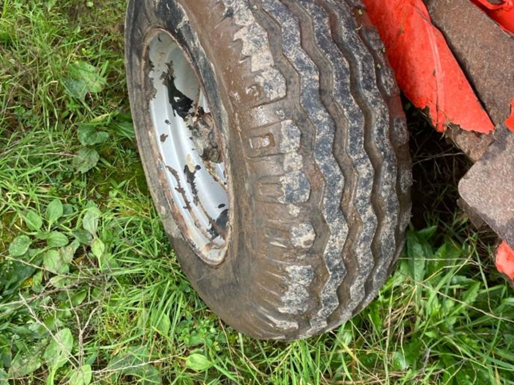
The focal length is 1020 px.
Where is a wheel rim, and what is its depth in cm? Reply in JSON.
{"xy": [188, 148], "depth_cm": 198.8}
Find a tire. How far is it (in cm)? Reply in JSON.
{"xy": [266, 127], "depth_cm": 153.8}
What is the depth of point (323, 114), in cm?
153.8
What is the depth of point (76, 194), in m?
2.080
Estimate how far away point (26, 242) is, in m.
1.974
